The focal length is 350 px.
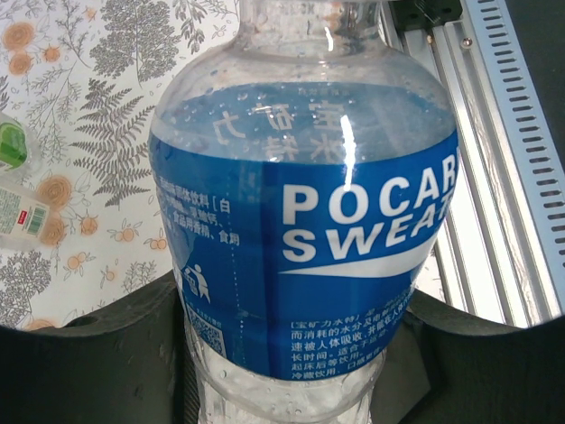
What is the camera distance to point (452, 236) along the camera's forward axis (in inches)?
12.80

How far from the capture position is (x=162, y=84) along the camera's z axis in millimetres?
389

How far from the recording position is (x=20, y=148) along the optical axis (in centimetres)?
34.6

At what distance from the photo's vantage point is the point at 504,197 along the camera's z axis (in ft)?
1.084

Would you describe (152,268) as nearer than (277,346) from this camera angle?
No

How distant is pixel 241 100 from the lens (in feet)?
0.214

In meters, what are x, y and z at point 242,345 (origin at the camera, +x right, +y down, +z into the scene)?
(-0.009, 0.028, 0.075)

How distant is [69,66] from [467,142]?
1.461 ft

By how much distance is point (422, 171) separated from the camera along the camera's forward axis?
6.2cm

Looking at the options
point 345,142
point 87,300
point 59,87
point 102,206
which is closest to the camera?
point 345,142

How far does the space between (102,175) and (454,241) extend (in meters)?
0.356

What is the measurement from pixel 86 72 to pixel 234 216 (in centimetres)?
43.5

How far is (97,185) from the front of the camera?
0.365 m

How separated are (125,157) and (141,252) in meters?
0.104

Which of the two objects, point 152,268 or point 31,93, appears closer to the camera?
point 152,268

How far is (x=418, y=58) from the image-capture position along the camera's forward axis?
37.3 centimetres

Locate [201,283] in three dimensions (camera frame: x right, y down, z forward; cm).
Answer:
(-1.7, 1.5, 7.3)

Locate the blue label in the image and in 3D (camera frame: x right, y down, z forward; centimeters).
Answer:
[301,220], at (0.3, 0.1, 6.0)
